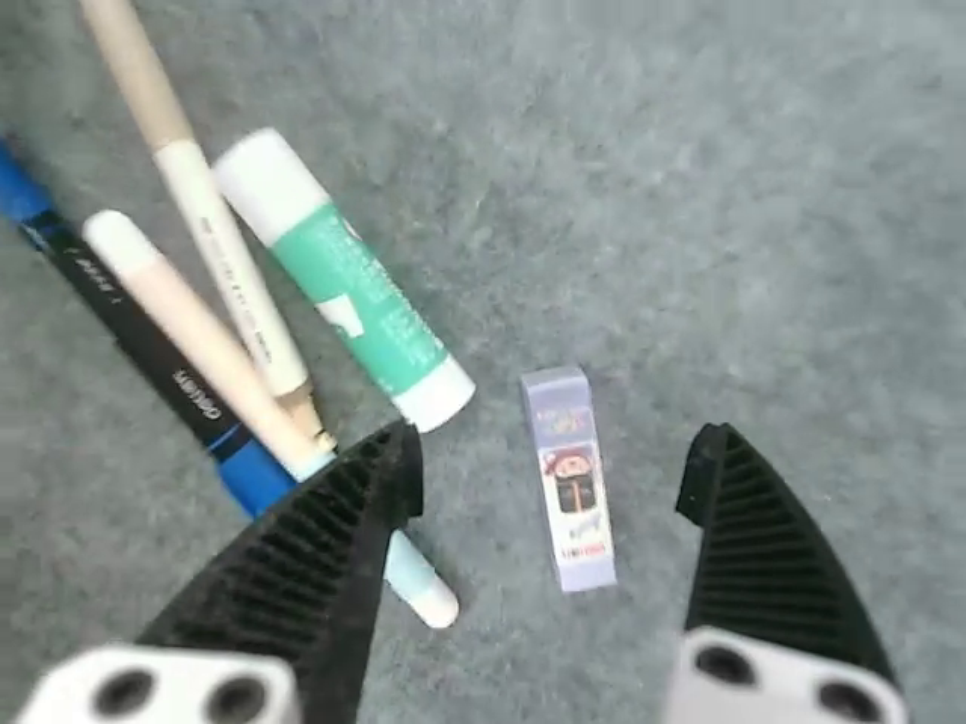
Would a 3 centimetres slot accommodate the green-and-white glue stick at pixel x=266, y=181 widthwise?
Answer:
Yep.
real length of the small lilac box at pixel x=554, y=392? A rough figure will do.
Answer:
6 centimetres, roughly.
Can you estimate how long the green-and-white glue stick at pixel x=266, y=181 is? A rough figure will do.
Answer:
Probably 8 centimetres.
